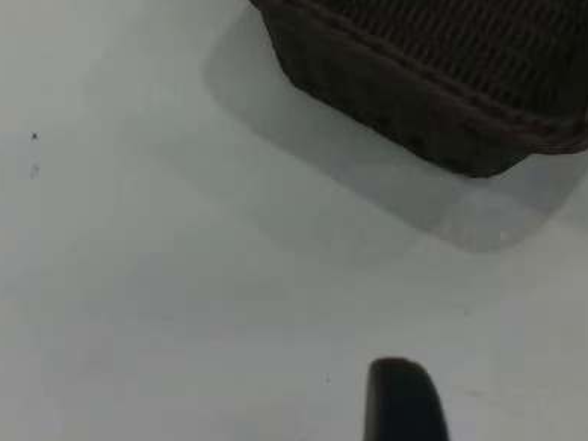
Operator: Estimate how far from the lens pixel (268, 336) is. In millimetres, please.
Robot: about 444 millimetres
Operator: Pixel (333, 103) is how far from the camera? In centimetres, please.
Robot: about 49.2 centimetres
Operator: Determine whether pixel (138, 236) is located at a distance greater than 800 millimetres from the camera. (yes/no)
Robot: no
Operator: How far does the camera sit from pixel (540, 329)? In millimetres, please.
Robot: about 447 millimetres
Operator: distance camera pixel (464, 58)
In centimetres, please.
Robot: about 51.2 centimetres
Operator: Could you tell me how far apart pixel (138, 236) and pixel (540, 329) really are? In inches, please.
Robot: about 7.9 inches
